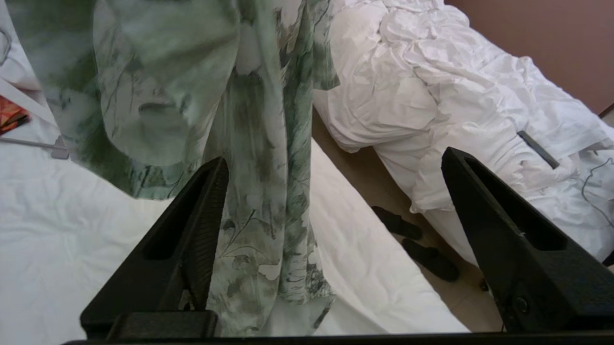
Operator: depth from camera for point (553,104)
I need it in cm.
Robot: 115.7 centimetres.
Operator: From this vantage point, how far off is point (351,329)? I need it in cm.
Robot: 53.1 centimetres.
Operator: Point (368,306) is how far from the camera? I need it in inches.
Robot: 22.3 inches.
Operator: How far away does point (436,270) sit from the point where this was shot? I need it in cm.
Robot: 132.9 centimetres.
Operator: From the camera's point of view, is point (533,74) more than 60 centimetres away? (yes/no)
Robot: Yes.
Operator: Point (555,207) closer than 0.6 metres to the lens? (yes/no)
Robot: No.
